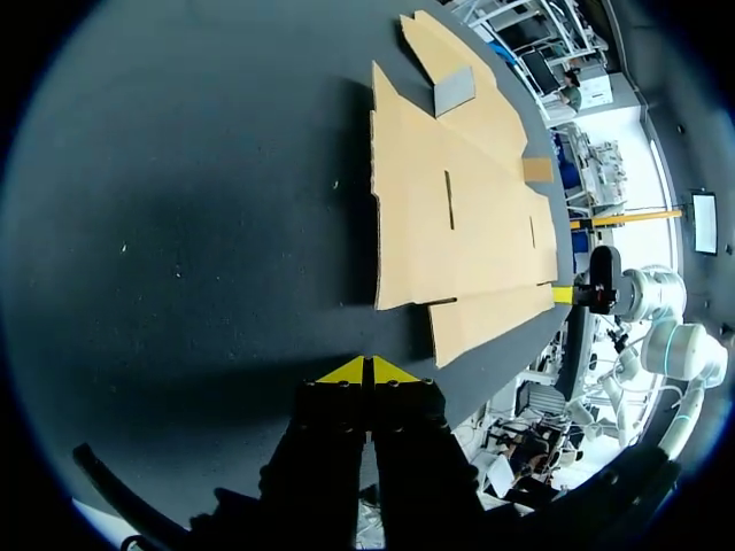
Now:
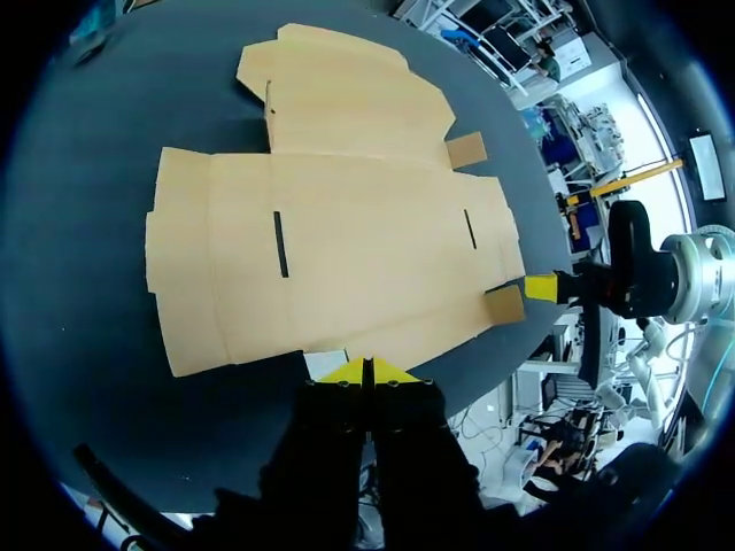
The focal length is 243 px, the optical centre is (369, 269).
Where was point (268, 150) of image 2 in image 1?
[434, 117]
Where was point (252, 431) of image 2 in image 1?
hidden
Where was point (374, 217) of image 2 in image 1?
[494, 202]
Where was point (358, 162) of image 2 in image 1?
[484, 154]
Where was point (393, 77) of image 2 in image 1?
[490, 90]
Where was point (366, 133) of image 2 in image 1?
[485, 133]
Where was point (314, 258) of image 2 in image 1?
[467, 221]
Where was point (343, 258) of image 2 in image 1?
[480, 227]
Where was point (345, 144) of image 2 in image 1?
[476, 136]
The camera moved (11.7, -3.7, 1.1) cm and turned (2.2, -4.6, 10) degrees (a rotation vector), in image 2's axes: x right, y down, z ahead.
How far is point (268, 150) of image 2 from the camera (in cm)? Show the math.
Same point in image 1: (434, 117)
Lens distortion: too large to triangulate
Depth ~ 15.1 cm
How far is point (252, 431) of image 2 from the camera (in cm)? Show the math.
Same point in image 1: hidden, so can't triangulate
Depth ~ 11.7 cm
